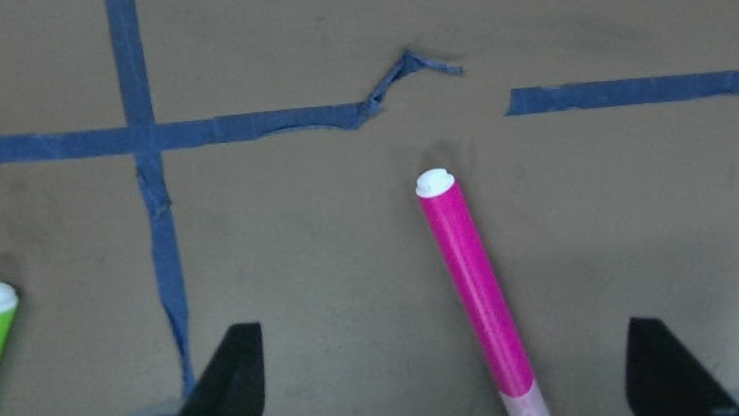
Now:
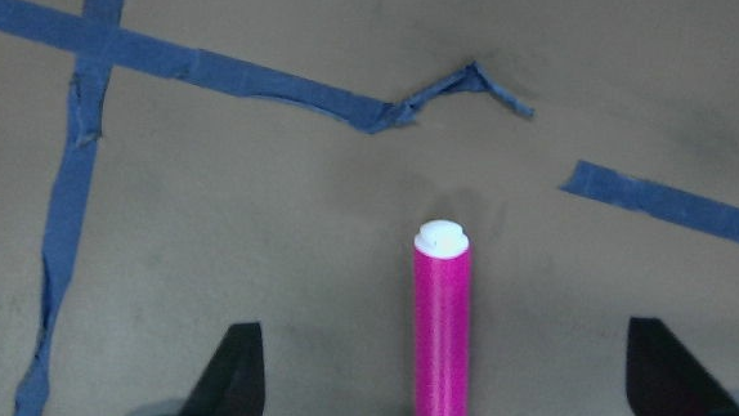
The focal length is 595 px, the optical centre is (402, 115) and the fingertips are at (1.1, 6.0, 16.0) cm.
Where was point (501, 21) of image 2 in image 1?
[413, 15]
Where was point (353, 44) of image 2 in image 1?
[318, 72]
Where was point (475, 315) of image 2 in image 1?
[483, 229]
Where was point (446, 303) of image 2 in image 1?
[454, 226]
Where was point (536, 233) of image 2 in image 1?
[502, 153]
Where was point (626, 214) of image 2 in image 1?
[562, 114]
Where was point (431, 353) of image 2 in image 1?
[460, 267]
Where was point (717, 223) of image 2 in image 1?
[632, 95]
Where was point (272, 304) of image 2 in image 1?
[336, 277]
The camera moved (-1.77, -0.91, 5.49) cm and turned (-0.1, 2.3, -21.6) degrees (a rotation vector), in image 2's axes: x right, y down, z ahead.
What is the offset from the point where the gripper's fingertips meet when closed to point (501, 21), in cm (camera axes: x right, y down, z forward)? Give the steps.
Same point in image 1: (413, 15)
Lens distortion: small
With the camera's turn undone = (413, 15) rotated by (0.1, -2.3, 21.6) degrees = (426, 21)
Parallax in x = 426 − 501 = -75 px
Pixels from centre = 426 − 402 = 24 px
Depth = (focal length × move right − pixels from centre × move ahead) / parallax = (595 × (-1.77) − 24 × 5.49) / (-75) = (-1053.15 − 131.76) / (-75) = -1184.91 / (-75) = 15.8 cm
Right of the camera = (x − centre x) × depth / focal length = (501 − 402) × 15.8 / 595 = 2.6 cm
Down from the camera = (y − centre y) × depth / focal length = (21 − 115) × 15.8 / 595 = -2.5 cm
From the fingertips = (right, down, depth) − fingertips = (2.6, -2.5, 15.8) − (1.1, 6.0, 16.0) = (1.5, -8.5, -0.2) cm
Between the fingers? no
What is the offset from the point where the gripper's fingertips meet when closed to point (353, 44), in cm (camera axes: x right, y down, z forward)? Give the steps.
Same point in image 1: (318, 72)
Lens distortion: small
With the camera's turn undone = (318, 72) rotated by (0.1, -2.3, 21.6) degrees = (316, 38)
Parallax in x = 316 − 353 = -37 px
Pixels from centre = 316 − 402 = -86 px
Depth = (focal length × move right − pixels from centre × move ahead) / parallax = (595 × (-1.77) − (-86) × 5.49) / (-37) = (-1053.15 − (-472.14)) / (-37) = -581.01 / (-37) = 15.7 cm
Right of the camera = (x − centre x) × depth / focal length = (353 − 402) × 15.7 / 595 = -1.3 cm
Down from the camera = (y − centre y) × depth / focal length = (44 − 115) × 15.7 / 595 = -1.9 cm
From the fingertips = (right, down, depth) − fingertips = (-1.3, -1.9, 15.7) − (1.1, 6.0, 16.0) = (-2.4, -7.9, -0.3) cm
Between the fingers? no
